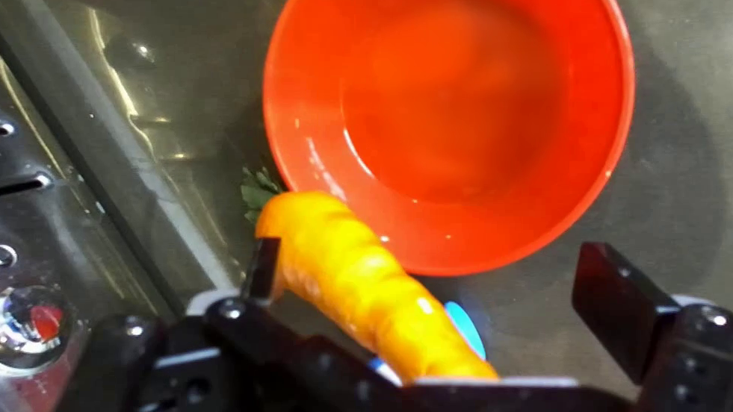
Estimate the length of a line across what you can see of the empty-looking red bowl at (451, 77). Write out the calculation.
Actual size ≈ 14.0 cm
Edges: (264, 104), (632, 104)
Size in pixels = 632 - 264 = 368 px
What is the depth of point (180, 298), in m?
0.33
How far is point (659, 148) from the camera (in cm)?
22.3
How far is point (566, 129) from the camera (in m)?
0.23
